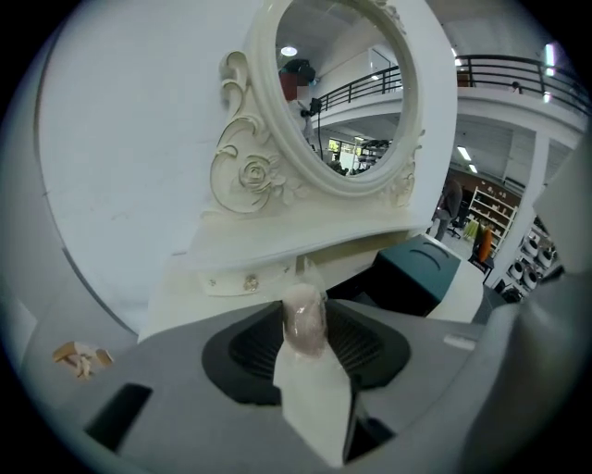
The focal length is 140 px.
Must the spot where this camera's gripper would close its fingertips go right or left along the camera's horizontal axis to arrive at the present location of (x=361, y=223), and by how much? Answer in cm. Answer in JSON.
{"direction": "right", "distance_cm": 15.1}

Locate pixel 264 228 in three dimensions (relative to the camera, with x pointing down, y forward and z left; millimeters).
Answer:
(-19, 267, 67)

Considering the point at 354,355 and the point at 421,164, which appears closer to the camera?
the point at 354,355

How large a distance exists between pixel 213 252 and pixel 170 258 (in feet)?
0.684

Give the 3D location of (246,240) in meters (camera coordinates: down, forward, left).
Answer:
(0.004, 0.233, 0.090)

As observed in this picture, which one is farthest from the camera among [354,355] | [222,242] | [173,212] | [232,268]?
[173,212]

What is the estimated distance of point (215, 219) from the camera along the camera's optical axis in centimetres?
26.1

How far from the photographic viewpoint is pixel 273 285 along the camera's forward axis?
0.256 m

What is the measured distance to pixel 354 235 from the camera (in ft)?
0.935

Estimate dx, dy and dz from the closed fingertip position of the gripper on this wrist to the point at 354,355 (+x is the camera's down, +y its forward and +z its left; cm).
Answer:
(1.8, -4.4, -2.6)

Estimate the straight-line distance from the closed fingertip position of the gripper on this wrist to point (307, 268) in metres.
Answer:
0.201

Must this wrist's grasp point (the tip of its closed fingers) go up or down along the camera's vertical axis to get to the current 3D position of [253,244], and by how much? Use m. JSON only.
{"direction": "up", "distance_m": 0.041}

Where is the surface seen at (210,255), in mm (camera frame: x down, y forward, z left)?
(28, 193, 135)

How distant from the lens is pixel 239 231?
0.249 metres

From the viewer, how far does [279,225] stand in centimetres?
28.0

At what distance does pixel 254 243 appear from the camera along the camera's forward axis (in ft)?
0.752

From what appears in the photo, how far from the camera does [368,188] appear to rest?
1.206 ft

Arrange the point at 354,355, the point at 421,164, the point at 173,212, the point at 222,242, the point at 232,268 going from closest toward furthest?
the point at 354,355
the point at 232,268
the point at 222,242
the point at 173,212
the point at 421,164

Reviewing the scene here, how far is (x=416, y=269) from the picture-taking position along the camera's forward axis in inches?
8.85

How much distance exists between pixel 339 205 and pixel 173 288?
436 mm

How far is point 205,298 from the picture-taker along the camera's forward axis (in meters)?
0.217

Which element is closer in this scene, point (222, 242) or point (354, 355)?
point (354, 355)

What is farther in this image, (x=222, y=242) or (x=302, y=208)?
(x=302, y=208)

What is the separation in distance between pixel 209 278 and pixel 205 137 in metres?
0.266

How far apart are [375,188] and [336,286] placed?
1.069 feet

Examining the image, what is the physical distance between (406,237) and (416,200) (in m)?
0.288

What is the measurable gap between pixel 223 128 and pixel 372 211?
1.487ft
